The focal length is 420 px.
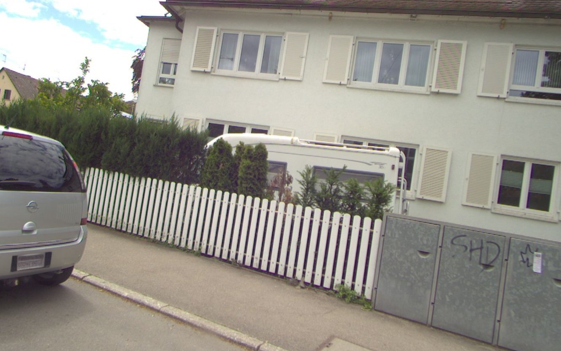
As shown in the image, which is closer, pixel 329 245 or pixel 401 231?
pixel 401 231

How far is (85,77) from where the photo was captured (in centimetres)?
1099

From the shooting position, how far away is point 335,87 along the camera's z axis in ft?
41.2

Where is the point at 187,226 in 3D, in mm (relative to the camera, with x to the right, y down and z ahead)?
(-1552, 825, 6841)

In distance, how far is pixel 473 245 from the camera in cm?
504

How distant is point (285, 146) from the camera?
369 inches

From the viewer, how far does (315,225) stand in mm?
5907

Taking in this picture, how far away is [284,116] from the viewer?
1288cm

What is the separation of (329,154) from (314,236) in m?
3.53

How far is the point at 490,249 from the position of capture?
494 cm

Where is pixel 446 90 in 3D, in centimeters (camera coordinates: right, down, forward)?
(453, -226, 1185)

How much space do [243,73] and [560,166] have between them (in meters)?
9.11

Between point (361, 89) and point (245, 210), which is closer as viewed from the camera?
point (245, 210)

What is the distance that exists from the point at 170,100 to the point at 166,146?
324 inches

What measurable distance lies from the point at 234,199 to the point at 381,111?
7140mm

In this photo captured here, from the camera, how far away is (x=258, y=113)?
13.1 meters

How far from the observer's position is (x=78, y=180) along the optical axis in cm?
418

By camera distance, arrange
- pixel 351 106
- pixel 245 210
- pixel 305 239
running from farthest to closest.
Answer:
1. pixel 351 106
2. pixel 245 210
3. pixel 305 239

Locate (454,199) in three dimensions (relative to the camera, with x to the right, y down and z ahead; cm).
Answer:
(470, 63, 1178)

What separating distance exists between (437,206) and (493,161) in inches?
70.8

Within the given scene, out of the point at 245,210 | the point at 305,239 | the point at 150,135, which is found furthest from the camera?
the point at 150,135

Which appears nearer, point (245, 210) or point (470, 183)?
point (245, 210)

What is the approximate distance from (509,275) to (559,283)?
17.6 inches
